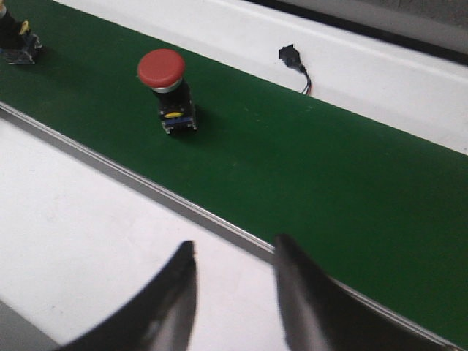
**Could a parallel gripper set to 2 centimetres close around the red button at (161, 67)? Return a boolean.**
false

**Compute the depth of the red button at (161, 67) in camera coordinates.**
roughly 26.5 centimetres

